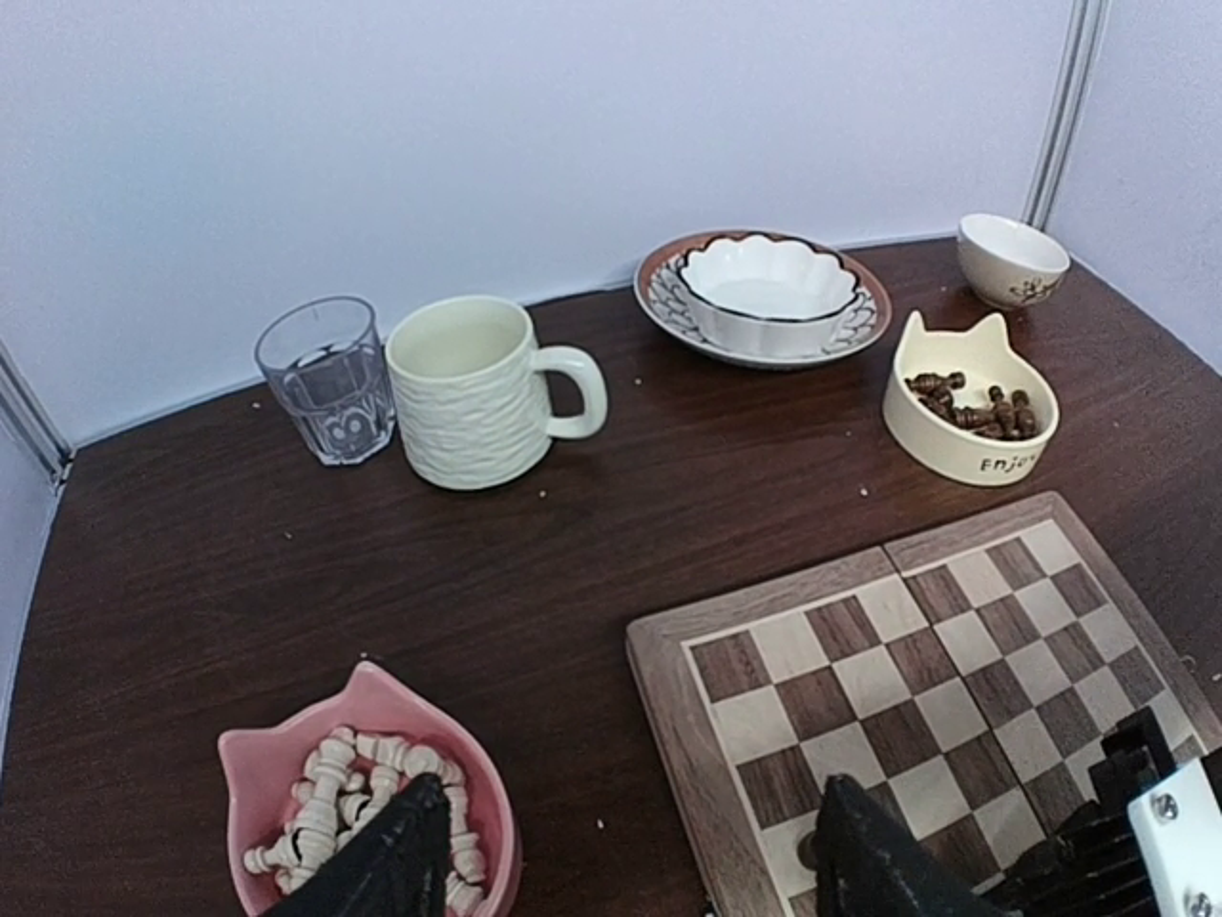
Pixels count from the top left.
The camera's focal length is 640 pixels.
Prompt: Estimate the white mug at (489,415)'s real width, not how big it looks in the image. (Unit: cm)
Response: 12.1

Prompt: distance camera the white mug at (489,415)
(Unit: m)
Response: 0.357

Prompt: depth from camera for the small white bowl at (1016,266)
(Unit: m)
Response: 0.482

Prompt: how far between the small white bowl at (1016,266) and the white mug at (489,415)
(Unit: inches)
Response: 18.4

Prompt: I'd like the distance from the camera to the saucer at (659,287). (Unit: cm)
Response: 50.2

